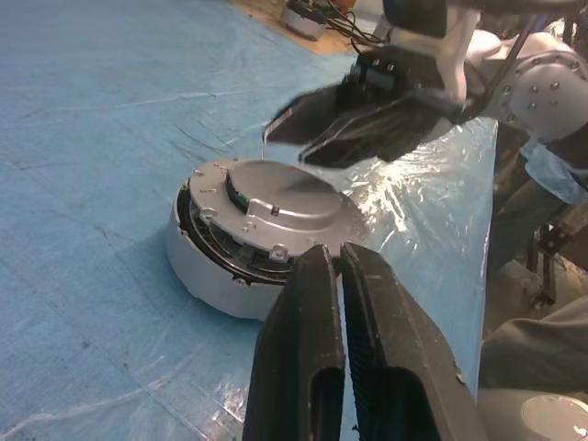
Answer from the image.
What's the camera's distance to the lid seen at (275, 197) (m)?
0.165
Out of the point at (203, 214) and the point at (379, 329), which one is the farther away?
point at (203, 214)
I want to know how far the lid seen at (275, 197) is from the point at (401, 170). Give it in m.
0.263
